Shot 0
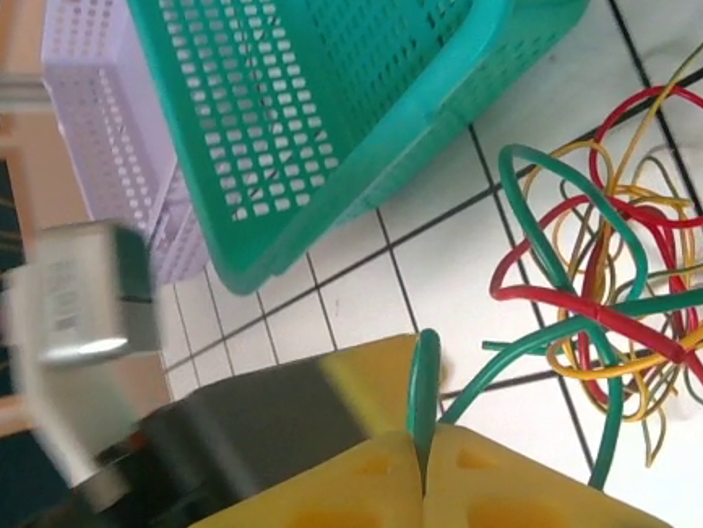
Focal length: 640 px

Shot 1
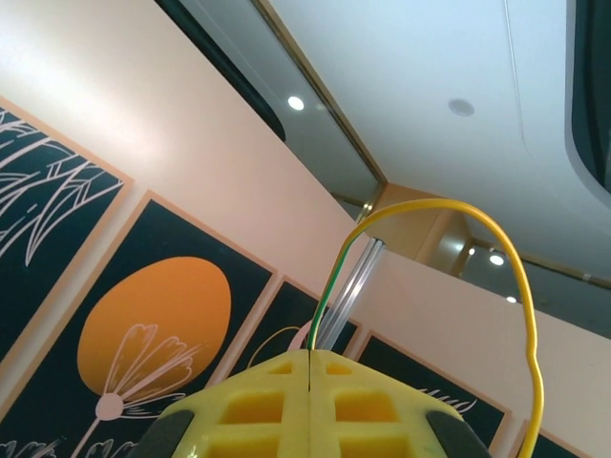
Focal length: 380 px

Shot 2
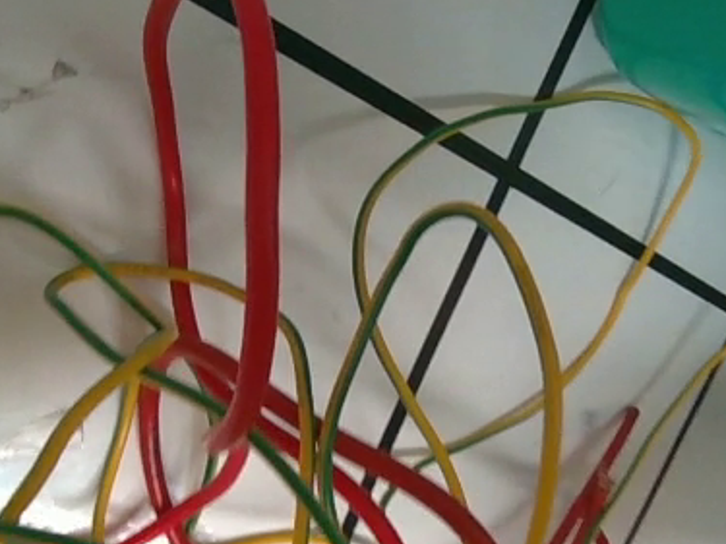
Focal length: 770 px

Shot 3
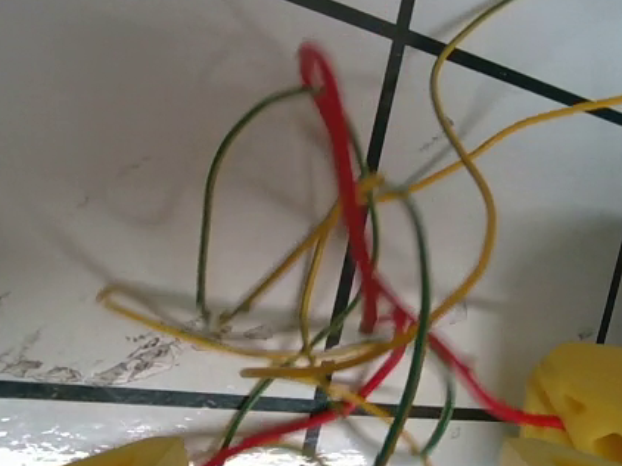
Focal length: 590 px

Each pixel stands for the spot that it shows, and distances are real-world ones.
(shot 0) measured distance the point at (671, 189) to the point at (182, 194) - 37.9 centimeters
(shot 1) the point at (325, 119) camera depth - 290.3 centimeters
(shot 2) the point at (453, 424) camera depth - 16.2 centimeters
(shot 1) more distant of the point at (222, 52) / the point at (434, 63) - The point at (222, 52)
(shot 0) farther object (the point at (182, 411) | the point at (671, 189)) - The point at (671, 189)
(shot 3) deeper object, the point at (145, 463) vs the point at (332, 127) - The point at (332, 127)
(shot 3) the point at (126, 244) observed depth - 13.2 centimeters
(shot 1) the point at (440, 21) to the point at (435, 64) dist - 26.1 centimeters
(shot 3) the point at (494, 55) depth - 16.1 centimeters
